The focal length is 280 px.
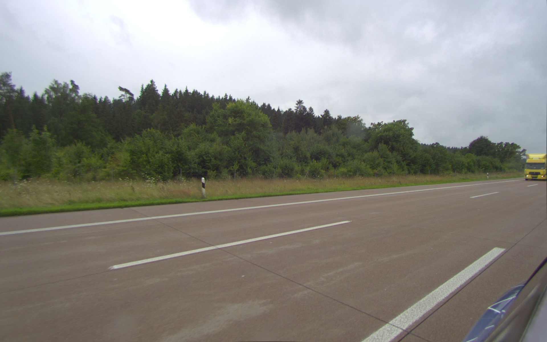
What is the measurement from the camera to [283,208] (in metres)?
10.4

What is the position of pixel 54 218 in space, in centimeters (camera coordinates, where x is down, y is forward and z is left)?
(138, 807, 615)

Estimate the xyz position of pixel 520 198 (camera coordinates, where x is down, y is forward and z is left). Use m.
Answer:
(1.52, 14.49, -12.81)

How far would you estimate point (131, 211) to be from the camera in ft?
30.8

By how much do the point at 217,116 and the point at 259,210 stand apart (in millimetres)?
30857

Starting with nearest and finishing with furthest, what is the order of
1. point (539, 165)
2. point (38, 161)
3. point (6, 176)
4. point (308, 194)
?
point (308, 194), point (6, 176), point (38, 161), point (539, 165)

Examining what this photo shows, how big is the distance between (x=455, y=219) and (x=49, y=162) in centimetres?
3104

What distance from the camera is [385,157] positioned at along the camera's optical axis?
52960 millimetres

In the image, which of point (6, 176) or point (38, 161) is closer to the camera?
point (6, 176)

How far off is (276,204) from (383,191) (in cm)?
987

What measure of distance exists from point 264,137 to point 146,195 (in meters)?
21.9

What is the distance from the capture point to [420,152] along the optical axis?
58.9 meters

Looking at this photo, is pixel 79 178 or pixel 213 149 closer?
pixel 79 178

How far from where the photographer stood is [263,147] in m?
34.6

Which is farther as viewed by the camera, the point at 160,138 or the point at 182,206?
the point at 160,138

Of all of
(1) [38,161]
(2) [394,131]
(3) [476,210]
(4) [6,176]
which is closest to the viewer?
(3) [476,210]

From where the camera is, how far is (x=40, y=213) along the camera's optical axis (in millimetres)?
8821

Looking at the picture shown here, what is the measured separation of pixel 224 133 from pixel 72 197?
84.4 feet

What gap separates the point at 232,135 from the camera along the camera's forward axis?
114 ft

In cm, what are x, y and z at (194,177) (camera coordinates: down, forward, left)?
(80, 2333, 625)

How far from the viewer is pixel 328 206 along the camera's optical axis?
439 inches

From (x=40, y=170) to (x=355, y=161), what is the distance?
38544mm

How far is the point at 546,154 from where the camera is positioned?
137 ft
